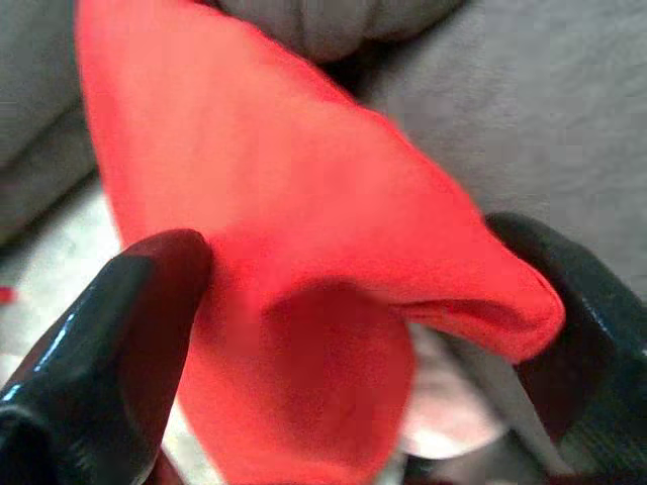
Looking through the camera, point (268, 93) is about 11.8 centimeters away.
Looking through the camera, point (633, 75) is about 11.7 centimeters away.
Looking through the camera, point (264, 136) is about 10.5 centimeters away.
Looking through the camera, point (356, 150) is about 8.4 centimeters away.
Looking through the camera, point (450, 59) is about 15.9 centimeters away.
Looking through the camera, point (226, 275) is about 9.2 centimeters away.
